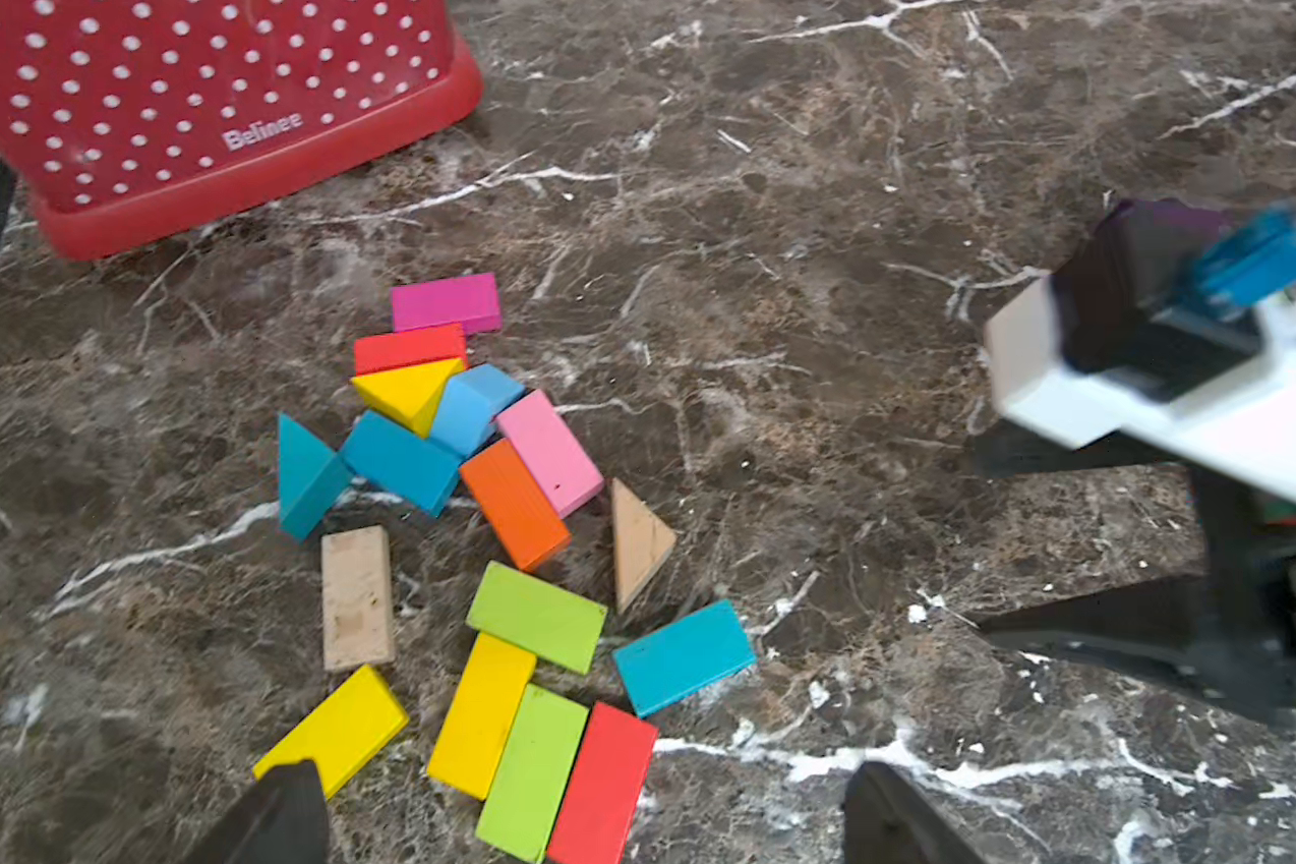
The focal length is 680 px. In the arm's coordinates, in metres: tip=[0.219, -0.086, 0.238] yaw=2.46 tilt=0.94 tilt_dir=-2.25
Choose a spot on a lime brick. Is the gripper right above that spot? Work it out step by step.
Lime brick: at (531, 773)
Going straight down, the gripper lands at: (573, 787)
Offset right in the picture ≈ -0.018 m
Offset up in the picture ≈ 0.005 m
Picture right, in the arm's axes = (cos(yaw), sin(yaw)) = (cos(2.46), sin(2.46)) = (-0.777, 0.630)
Picture up, in the arm's axes = (-sin(yaw), cos(yaw)) = (-0.630, -0.777)
Move = offset right × picture right + offset up × picture up = -0.018 × (-0.777, 0.630) + 0.005 × (-0.630, -0.777) = (0.011, -0.015) m
New position = tip + move = (0.219, -0.086) + (0.011, -0.015) = (0.230, -0.101) m
Length of the move = √(0.011² + (-0.015)²) = 0.019 m
Lined up (within 0.02 m)? 0.019 < 0.02, so yes
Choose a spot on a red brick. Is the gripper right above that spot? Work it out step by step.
Red brick: at (602, 791)
Going straight down, the gripper lands at: (573, 787)
Offset right in the picture ≈ 0.013 m
Offset up in the picture ≈ -0.001 m
Picture right, in the arm's axes = (cos(yaw), sin(yaw)) = (cos(2.46), sin(2.46)) = (-0.777, 0.630)
Picture up, in the arm's axes = (-sin(yaw), cos(yaw)) = (-0.630, -0.777)
Move = offset right × picture right + offset up × picture up = 0.013 × (-0.777, 0.630) + (-0.001) × (-0.630, -0.777) = (-0.009, 0.009) m
New position = tip + move = (0.219, -0.086) + (-0.009, 0.009) = (0.210, -0.077) m
Length of the move = √((-0.009)² + 0.009²) = 0.013 m
Lined up (within 0.02 m)? 0.013 < 0.02, so yes
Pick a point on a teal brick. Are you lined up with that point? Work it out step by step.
Teal brick: at (682, 656)
Going straight down, the gripper lands at: (573, 787)
Offset right in the picture ≈ 0.049 m
Offset up in the picture ≈ 0.049 m
Picture right, in the arm's axes = (cos(yaw), sin(yaw)) = (cos(2.46), sin(2.46)) = (-0.777, 0.630)
Picture up, in the arm's axes = (-sin(yaw), cos(yaw)) = (-0.630, -0.777)
Move = offset right × picture right + offset up × picture up = 0.049 × (-0.777, 0.630) + 0.049 × (-0.630, -0.777) = (-0.069, -0.007) m
New position = tip + move = (0.219, -0.086) + (-0.069, -0.007) = (0.150, -0.093) m
Length of the move = √((-0.069)² + (-0.007)²) = 0.069 m
Lined up (within 0.02 m)? 0.069 ≥ 0.02, so no
